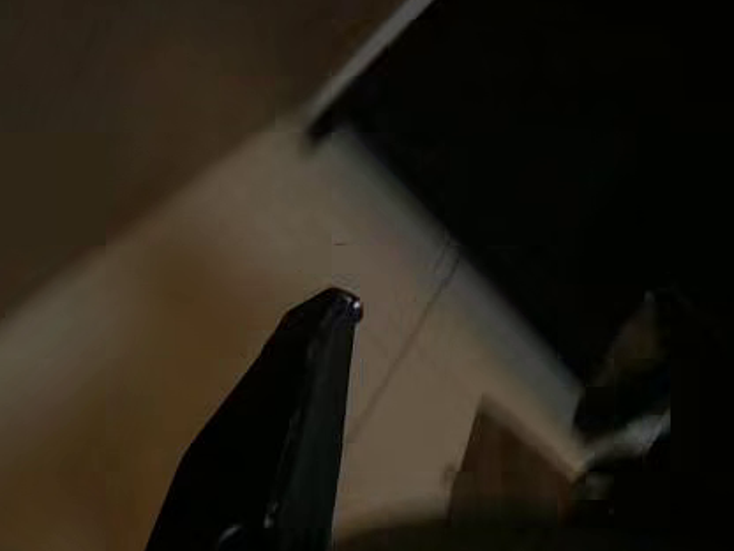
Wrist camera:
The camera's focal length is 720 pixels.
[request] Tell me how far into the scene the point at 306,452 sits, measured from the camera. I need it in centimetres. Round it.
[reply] 8 cm
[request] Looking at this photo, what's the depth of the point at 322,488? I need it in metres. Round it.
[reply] 0.09 m
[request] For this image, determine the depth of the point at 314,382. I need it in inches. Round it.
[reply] 4 in
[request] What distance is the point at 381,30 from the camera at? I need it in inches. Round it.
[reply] 30 in
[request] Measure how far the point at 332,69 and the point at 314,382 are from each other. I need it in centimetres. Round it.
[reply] 72 cm
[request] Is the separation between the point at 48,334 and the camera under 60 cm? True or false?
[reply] false
